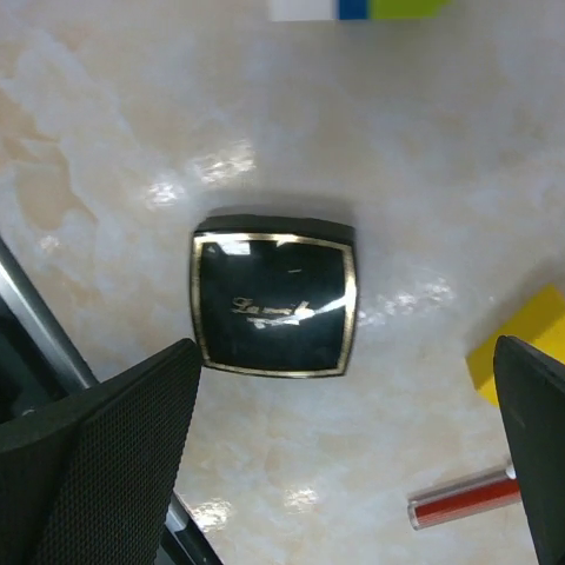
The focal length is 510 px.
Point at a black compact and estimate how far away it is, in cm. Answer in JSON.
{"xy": [273, 293], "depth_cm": 19.7}
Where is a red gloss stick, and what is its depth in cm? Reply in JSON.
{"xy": [489, 491], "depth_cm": 25.5}
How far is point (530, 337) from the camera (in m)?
0.203
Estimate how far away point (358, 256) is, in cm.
21.0
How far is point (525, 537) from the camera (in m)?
0.280
